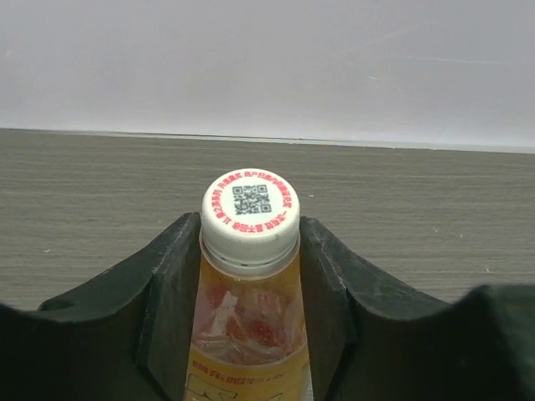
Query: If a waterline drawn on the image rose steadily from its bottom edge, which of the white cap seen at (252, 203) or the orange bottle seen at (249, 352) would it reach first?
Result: the orange bottle
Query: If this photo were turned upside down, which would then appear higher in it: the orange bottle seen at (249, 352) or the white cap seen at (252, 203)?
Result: the orange bottle
